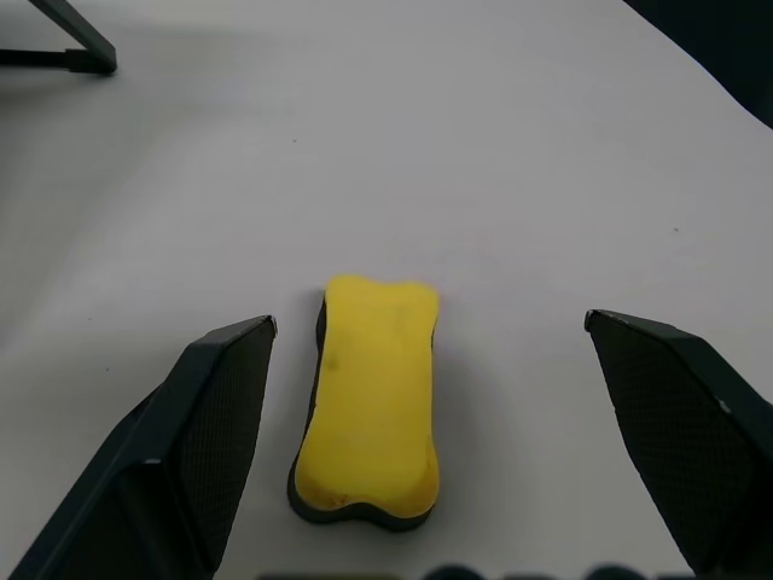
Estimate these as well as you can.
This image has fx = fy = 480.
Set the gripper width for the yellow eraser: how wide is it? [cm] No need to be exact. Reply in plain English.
About 3 cm, judging by the image.
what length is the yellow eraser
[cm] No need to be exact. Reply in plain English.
It's about 6 cm long.
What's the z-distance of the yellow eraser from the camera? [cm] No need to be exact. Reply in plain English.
12 cm from the camera.
